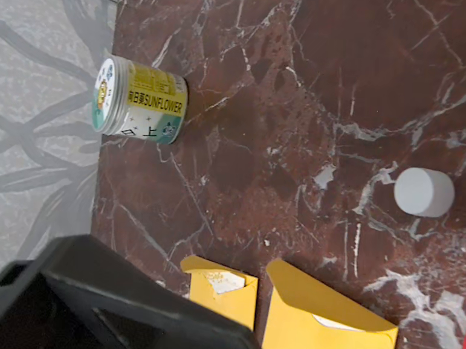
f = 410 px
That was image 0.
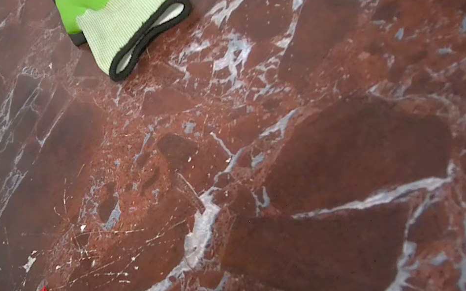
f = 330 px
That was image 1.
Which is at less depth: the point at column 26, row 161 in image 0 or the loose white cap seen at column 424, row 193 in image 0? the loose white cap seen at column 424, row 193 in image 0
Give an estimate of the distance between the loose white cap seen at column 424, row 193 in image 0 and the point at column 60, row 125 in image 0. ~705 mm
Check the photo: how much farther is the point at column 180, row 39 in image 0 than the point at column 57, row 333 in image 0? ~363 mm
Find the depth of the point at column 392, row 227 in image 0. ~242 mm
